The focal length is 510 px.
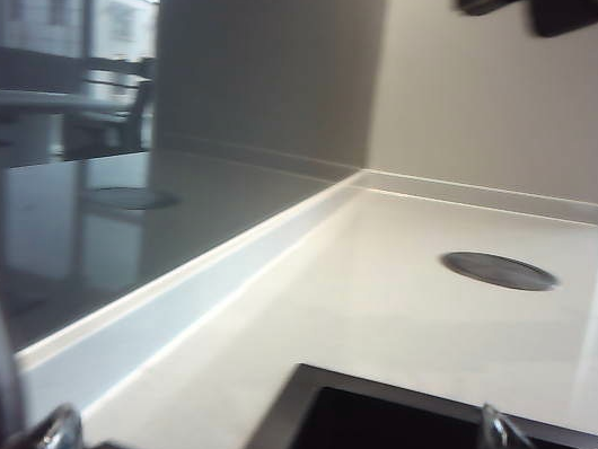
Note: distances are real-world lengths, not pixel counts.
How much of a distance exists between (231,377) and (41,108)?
224 millimetres

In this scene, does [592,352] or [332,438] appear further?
[592,352]

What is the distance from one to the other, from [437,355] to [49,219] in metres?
0.333

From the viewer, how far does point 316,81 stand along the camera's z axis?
0.777 meters

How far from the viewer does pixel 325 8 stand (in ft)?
2.511

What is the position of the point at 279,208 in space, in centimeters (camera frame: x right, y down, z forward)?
(-2.7, -2.2, 69.9)

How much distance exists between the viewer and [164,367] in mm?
394

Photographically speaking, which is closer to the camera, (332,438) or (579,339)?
(332,438)

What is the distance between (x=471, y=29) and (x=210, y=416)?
115.1 cm

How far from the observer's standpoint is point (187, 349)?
0.426 metres

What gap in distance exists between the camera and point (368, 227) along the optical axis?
941 mm

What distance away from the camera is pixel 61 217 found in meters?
0.310

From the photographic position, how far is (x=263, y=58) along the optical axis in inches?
22.32

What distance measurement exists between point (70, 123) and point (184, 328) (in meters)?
0.208

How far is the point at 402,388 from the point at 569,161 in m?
1.028

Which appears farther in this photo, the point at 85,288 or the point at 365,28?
the point at 365,28

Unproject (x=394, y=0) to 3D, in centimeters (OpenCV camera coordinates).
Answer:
(23.3, -54.8, 124.3)

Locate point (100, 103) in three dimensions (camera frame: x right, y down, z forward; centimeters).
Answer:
(-12.3, -7.6, 32.7)

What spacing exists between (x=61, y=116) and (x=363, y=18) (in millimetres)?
861

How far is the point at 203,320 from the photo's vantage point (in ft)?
1.563

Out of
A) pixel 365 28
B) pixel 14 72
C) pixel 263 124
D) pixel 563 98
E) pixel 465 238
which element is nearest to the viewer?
pixel 14 72

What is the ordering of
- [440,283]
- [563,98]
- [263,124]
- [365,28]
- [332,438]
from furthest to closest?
[563,98], [365,28], [440,283], [263,124], [332,438]

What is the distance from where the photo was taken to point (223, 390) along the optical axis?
1.216 ft
